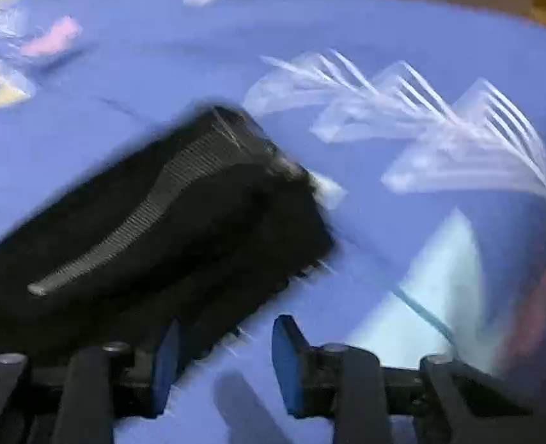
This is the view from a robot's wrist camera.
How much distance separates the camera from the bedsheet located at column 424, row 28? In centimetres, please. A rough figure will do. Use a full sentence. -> From where the picture was taken, the bedsheet located at column 424, row 28 is about 31 cm away.
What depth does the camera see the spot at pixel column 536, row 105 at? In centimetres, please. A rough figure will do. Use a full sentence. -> In camera coordinates, the spot at pixel column 536, row 105 has a depth of 26 cm.
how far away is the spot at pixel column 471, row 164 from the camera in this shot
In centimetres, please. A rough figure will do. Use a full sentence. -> Relative to the camera, the spot at pixel column 471, row 164 sits at a depth of 24 cm.
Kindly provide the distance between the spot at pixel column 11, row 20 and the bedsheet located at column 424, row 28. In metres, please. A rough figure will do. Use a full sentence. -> The Euclidean distance from the spot at pixel column 11, row 20 to the bedsheet located at column 424, row 28 measures 0.53 m.
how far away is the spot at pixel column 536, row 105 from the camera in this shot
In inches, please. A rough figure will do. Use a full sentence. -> In this image, the depth of the spot at pixel column 536, row 105 is roughly 10 in.
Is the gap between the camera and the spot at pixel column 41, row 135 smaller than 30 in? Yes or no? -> Yes.
